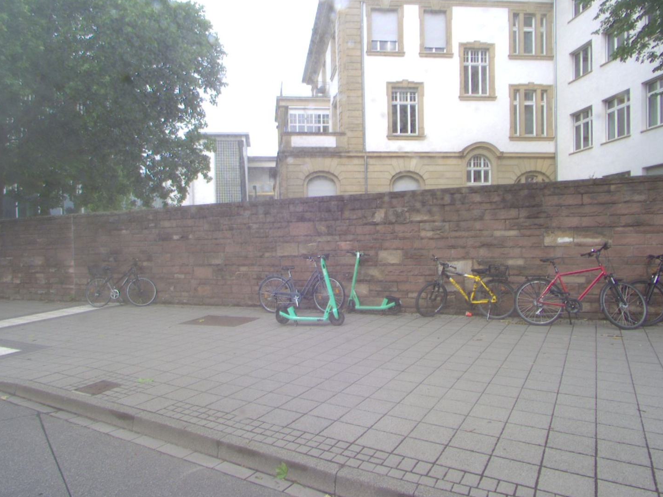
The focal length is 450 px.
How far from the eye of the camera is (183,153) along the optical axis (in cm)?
1991

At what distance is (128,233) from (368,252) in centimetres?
627

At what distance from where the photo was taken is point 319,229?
9.31 meters

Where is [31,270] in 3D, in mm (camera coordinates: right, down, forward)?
(-8574, 597, 12551)

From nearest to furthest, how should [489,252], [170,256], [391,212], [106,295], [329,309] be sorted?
[329,309], [489,252], [391,212], [170,256], [106,295]

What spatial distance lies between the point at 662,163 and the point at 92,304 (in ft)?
70.5

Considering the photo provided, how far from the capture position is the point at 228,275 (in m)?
10.1

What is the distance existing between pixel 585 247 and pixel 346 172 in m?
17.2

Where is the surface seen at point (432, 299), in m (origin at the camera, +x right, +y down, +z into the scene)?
(1.79, 0.88, 8.21)

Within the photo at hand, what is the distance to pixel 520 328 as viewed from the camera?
720 centimetres

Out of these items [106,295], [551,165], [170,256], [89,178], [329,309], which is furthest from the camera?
[551,165]

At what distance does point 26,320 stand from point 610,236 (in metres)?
11.1

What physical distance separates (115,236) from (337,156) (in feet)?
48.1

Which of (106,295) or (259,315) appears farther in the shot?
(106,295)

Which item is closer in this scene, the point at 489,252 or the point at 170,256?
the point at 489,252

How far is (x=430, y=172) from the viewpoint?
24834 millimetres

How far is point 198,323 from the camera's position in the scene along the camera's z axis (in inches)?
322

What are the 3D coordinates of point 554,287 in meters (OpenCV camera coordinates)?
(3.45, 0.59, 7.24)

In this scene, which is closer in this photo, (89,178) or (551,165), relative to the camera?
(89,178)

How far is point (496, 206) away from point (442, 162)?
1749 centimetres

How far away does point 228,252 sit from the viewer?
398 inches

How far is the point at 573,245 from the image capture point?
7.76 meters

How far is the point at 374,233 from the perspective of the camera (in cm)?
887
